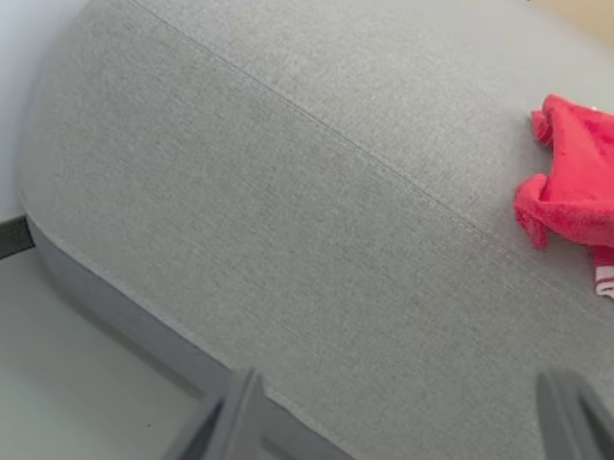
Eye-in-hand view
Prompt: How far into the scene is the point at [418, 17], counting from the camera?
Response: roughly 70.6 centimeters

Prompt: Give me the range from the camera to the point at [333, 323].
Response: roughly 50.6 centimeters

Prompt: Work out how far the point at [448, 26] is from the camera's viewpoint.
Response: roughly 71.6 centimeters

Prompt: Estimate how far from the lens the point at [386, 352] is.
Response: roughly 49.3 centimeters

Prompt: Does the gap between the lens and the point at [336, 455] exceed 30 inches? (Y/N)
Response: N

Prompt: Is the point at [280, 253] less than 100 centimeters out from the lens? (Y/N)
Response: Y

